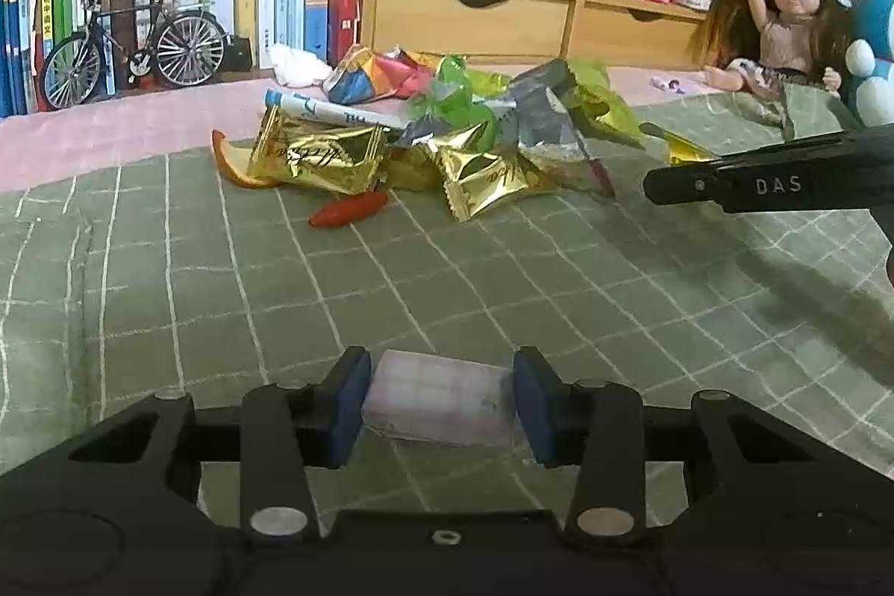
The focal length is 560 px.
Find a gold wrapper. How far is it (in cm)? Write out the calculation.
Position in the image: (293, 151)
Endpoints: (311, 186), (323, 126)
Size in pixels = sqrt((323 - 311)^2 + (186 - 126)^2) = 61 px
True size ≈ 3.1 cm
Depth = focal length * true size / size in pixels = 560 * 3.1 / 61 = 28.5 cm
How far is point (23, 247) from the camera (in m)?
0.213
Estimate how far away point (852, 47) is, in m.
0.482
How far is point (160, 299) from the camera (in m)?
0.203
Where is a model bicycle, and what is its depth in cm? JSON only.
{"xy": [186, 49], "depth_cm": 43.2}
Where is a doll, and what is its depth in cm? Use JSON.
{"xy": [783, 29], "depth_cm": 58.5}
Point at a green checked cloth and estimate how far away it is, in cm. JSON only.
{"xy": [194, 282], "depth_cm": 21.5}
